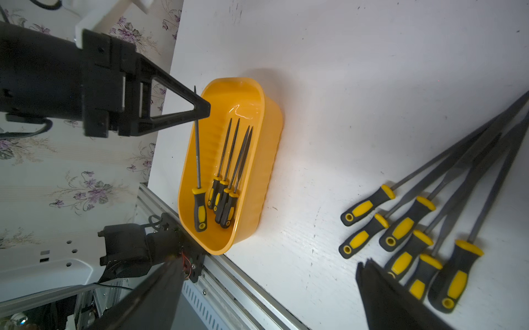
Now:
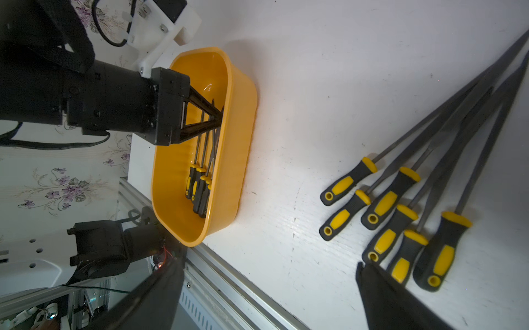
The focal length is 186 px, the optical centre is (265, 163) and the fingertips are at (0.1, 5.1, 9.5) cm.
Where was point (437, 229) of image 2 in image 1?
[450, 255]
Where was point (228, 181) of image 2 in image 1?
[254, 196]
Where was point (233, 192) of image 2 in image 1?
[256, 206]
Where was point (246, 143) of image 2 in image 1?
[270, 161]
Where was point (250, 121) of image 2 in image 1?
[275, 142]
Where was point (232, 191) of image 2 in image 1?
[255, 205]
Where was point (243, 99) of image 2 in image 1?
[272, 123]
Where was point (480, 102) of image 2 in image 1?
[490, 145]
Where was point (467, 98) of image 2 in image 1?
[478, 141]
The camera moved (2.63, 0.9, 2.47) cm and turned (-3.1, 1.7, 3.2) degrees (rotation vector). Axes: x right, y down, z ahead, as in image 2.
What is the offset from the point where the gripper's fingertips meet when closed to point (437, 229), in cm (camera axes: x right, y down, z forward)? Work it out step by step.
Same point in image 1: (450, 255)
Lens distortion: small
Corrected for the turn = (450, 255) rotated by (3.1, -1.7, -3.2) degrees = (440, 231)
Parallax in x = 440 - 437 = 3 px, too small to triangulate
Depth: about 15.2 cm
Right of the camera: about 14.1 cm
Down from the camera: about 5.0 cm
Offset = (right, down, depth) - fingertips = (14.1, 5.0, 15.2) - (0.1, 5.1, 9.5) = (14.0, -0.1, 5.7) cm
Between the fingers? no
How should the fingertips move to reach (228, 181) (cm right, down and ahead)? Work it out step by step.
Same point in image 1: (254, 196)
Lens distortion: small
Corrected for the turn = (254, 196) rotated by (3.1, -1.7, -3.2) degrees = (250, 186)
Parallax in x = 250 - 228 = 22 px
Pixels from centre = 250 - 265 = -15 px
Depth = (focal length * move right - pixels from centre * move ahead) / parallax = (186 * 2.63 - (-15) * 2.47) / 22 = (489.18 - (-37.05)) / 22 = 526.23 / 22 = 23.9 cm
Right of the camera = (x - centre x) * depth / focal length = (228 - 265) * 23.9 / 186 = -4.8 cm
Down from the camera = (y - centre y) * depth / focal length = (181 - 163) * 23.9 / 186 = 2.3 cm
Offset = (right, down, depth) - fingertips = (-4.8, 2.3, 23.9) - (0.1, 5.1, 9.5) = (-4.9, -2.8, 14.4) cm
Between the fingers? no
